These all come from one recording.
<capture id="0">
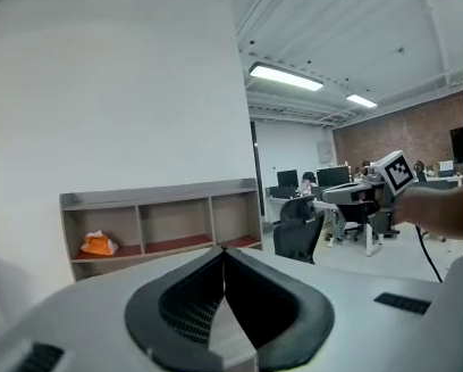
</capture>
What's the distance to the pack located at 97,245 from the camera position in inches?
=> 24.0 inches.
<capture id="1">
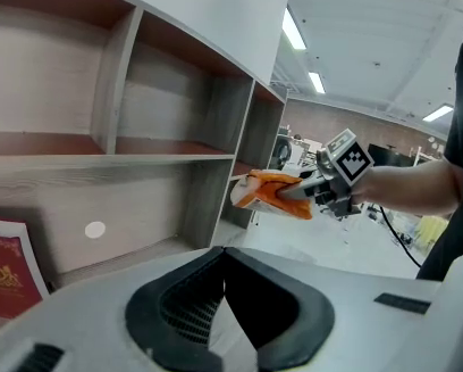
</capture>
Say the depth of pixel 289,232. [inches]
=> 90.5 inches.
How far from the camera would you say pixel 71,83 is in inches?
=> 7.7 inches.
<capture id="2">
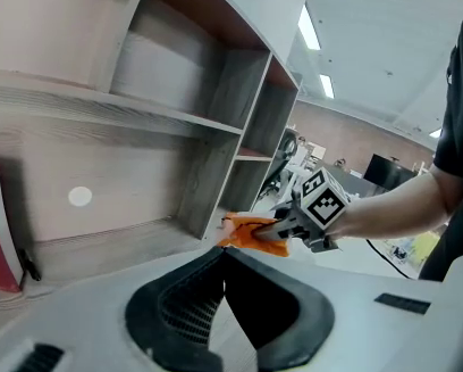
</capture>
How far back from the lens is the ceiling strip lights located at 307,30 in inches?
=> 58.9 inches.
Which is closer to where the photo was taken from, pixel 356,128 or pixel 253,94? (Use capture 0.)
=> Pixel 253,94.
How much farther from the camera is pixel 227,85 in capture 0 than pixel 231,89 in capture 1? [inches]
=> 20.7 inches.
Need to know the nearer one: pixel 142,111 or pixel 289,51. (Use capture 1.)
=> Pixel 142,111.
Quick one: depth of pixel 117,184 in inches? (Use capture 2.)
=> 14.0 inches.
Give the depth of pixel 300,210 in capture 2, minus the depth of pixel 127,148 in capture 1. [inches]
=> 2.5 inches.
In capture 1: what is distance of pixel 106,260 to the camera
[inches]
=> 15.8 inches.
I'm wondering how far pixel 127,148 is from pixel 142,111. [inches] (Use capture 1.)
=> 5.1 inches.
